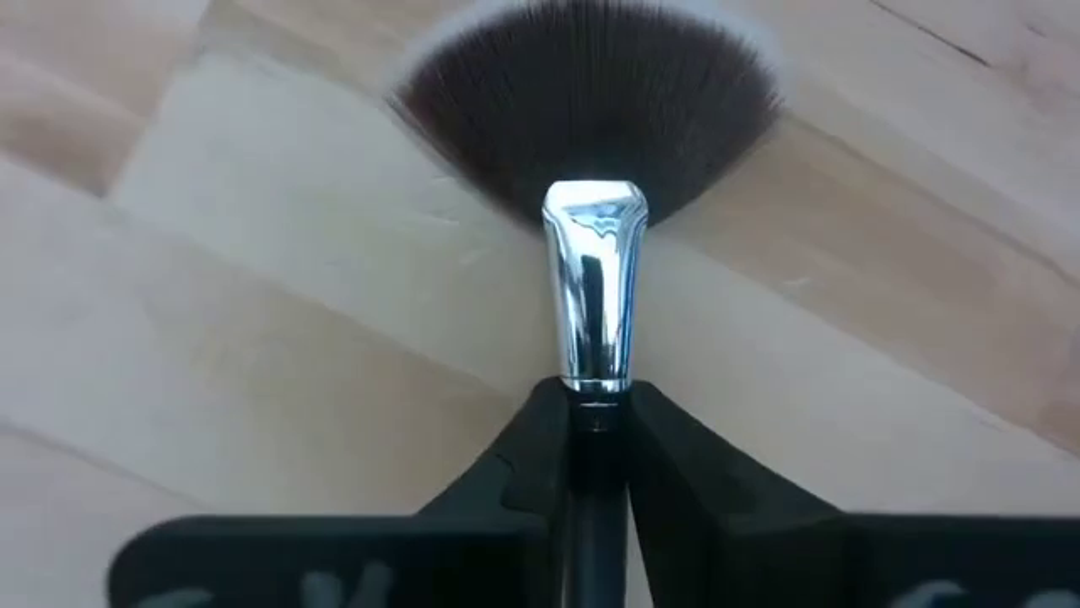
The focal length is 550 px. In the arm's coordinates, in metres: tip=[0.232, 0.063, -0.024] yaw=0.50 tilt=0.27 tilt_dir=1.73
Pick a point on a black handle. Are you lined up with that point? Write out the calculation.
Black handle: pixel (588, 406)
Going straight down, the gripper lands at: (594, 399)
Offset right in the image ≈ -0.005 m
Offset up in the image ≈ 0.004 m
Image right, in the arm's axes = (cos(yaw), sin(yaw)) = (cos(0.50), sin(0.50)) = (0.878, 0.479)
Image up, in the arm's axes = (-sin(yaw), cos(yaw)) = (-0.479, 0.878)
Move = offset right · image right + offset up · image up = -0.005 · (0.878, 0.479) + 0.004 · (-0.479, 0.878) = (-0.006, 0.001) m
New position = tip + move = (0.232, 0.063) + (-0.006, 0.001) = (0.226, 0.064) m
Length of the move = √((-0.006)² + 0.001²) = 0.006 m
Lined up (within 0.02 m)? 0.006 < 0.02, so yes
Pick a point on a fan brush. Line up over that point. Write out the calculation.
Fan brush: pixel (589, 102)
Going straight down, the gripper lands at: (594, 399)
Offset right in the image ≈ -0.003 m
Offset up in the image ≈ 0.054 m
Image right, in the arm's axes = (cos(yaw), sin(yaw)) = (cos(0.50), sin(0.50)) = (0.878, 0.479)
Image up, in the arm's axes = (-sin(yaw), cos(yaw)) = (-0.479, 0.878)
Move = offset right · image right + offset up · image up = -0.003 · (0.878, 0.479) + 0.054 · (-0.479, 0.878) = (-0.029, 0.046) m
New position = tip + move = (0.232, 0.063) + (-0.029, 0.046) = (0.203, 0.109) m
Length of the move = √((-0.029)² + 0.046²) = 0.054 m
Lined up before the move (within 0.02 m)? 0.054 ≥ 0.02, so no
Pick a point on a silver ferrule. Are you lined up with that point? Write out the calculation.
Silver ferrule: pixel (593, 289)
Going straight down, the gripper lands at: (594, 399)
Offset right in the image ≈ -0.004 m
Offset up in the image ≈ 0.023 m
Image right, in the arm's axes = (cos(yaw), sin(yaw)) = (cos(0.50), sin(0.50)) = (0.878, 0.479)
Image up, in the arm's axes = (-sin(yaw), cos(yaw)) = (-0.479, 0.878)
Move = offset right · image right + offset up · image up = -0.004 · (0.878, 0.479) + 0.023 · (-0.479, 0.878) = (-0.015, 0.018) m
New position = tip + move = (0.232, 0.063) + (-0.015, 0.018) = (0.217, 0.081) m
Length of the move = √((-0.015)² + 0.018²) = 0.023 m
Lined up (within 0.02 m)? 0.023 ≥ 0.02, so no
